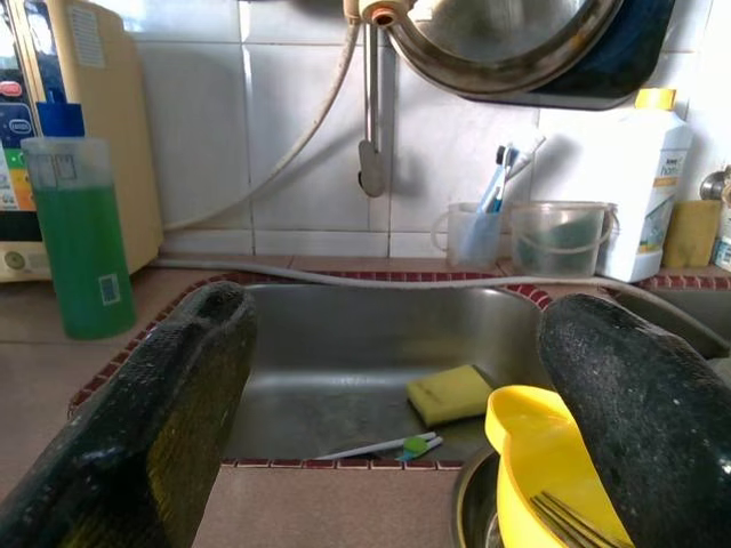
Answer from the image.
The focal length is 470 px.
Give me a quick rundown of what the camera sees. The view is of a kitchen counter with a stainless steel sink, framed by two dark gripper fingers. Some cleaning items and bottles sit around the sink against a white tiled wall. A yellow container with a fork in it is near the right finger.
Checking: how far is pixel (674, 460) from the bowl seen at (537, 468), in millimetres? 177
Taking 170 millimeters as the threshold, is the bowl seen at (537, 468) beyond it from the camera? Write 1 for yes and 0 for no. 1
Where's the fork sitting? The fork is in the yellow container at the lower right.
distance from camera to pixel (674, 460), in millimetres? 64
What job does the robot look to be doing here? It looks like it's handling dishes at the sink, probably for washing up.
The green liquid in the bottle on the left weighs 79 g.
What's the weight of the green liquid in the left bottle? The green liquid weighs 79 g.
